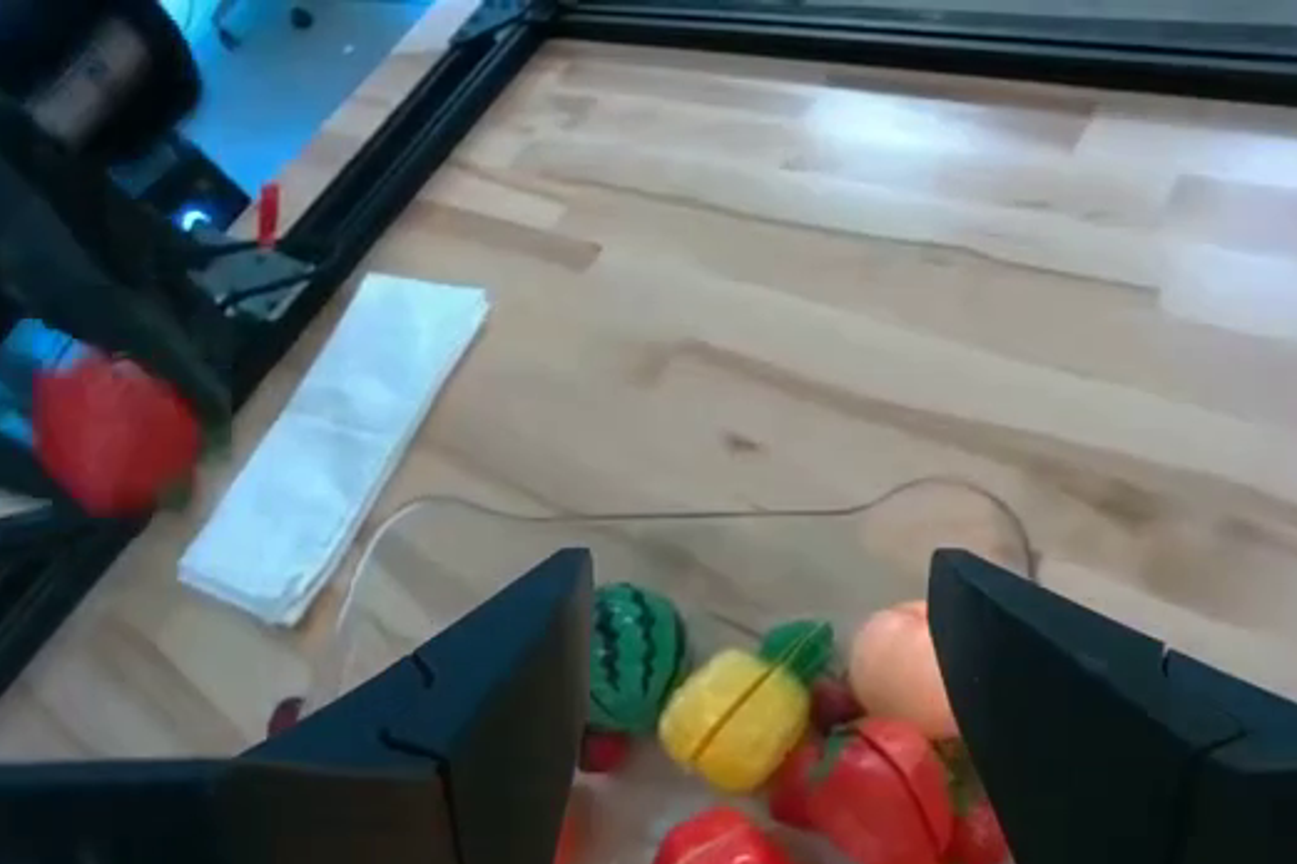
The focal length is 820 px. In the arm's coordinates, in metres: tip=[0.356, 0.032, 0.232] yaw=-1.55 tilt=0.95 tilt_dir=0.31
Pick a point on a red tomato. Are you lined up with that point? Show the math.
Red tomato: pixel (877, 795)
Going straight down, the gripper lands at: (966, 793)
Error right in the picture: about -0.025 m
Error up in the picture: about -0.002 m
Picture right, in the arm's axes = (cos(yaw), sin(yaw)) = (cos(-1.55), sin(-1.55)) = (0.021, -1.000)
Picture up, in the arm's axes = (-sin(yaw), cos(yaw)) = (1.000, 0.021)
Move = error right * picture right + error up * picture up = -0.025 * (0.021, -1.000) + (-0.002) * (1.000, 0.021) = (-0.003, 0.025) m
Goal = tip + move = (0.356, 0.032) + (-0.003, 0.025) = (0.353, 0.057) m
Distance to move = sqrt((-0.003)^2 + 0.025^2) = 0.025 m
Lined up (within 0.02 m)? 0.025 >= 0.02, so no
